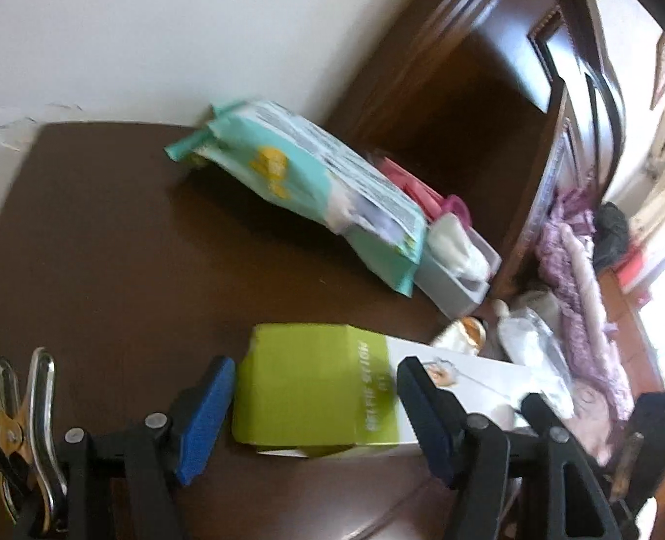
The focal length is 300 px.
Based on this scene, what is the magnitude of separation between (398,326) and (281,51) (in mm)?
254

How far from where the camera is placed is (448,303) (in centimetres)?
23.9

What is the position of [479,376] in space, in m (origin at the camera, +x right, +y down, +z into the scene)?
(0.084, 0.059, 0.148)

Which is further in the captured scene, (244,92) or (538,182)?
(538,182)

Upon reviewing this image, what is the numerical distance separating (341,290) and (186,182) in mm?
133

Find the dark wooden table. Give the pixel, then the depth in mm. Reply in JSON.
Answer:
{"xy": [106, 267], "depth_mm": 121}

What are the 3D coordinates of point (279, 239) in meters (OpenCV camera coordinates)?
(-0.035, -0.020, 0.200)

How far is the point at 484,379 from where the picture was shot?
15.0 centimetres

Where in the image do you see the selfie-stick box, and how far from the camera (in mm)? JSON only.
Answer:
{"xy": [327, 384], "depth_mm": 104}

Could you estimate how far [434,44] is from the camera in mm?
223

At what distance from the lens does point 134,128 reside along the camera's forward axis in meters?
0.20

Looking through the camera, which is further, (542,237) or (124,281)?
(542,237)

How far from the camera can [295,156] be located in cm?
16.4

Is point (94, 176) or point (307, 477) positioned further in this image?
point (94, 176)

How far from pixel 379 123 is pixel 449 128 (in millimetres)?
132

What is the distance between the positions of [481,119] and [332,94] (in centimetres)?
20.3

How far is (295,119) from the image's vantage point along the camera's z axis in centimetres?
20.9

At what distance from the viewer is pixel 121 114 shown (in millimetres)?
188

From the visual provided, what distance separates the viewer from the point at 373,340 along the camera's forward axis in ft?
0.41
